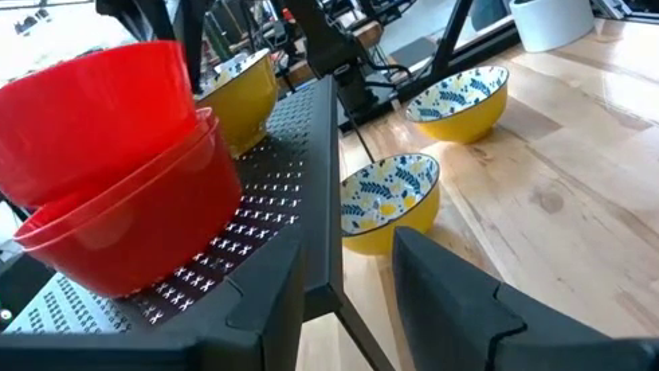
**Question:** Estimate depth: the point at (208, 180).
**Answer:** ~212 millimeters

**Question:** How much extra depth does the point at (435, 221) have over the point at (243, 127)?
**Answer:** ~53 millimeters

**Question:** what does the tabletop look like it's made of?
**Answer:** It looks like light-coloured wood.

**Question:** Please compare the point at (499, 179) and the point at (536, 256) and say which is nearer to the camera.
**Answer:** The point at (536, 256)

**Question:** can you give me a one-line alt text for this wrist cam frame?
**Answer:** A robot gripper's view of red bowls on a black perforated rack beside yellow patterned bowls on a table.

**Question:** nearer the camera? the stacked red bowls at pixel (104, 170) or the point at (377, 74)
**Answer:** The stacked red bowls at pixel (104, 170)

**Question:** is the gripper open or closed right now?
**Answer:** The gripper is open, with a gap between its two fingers.

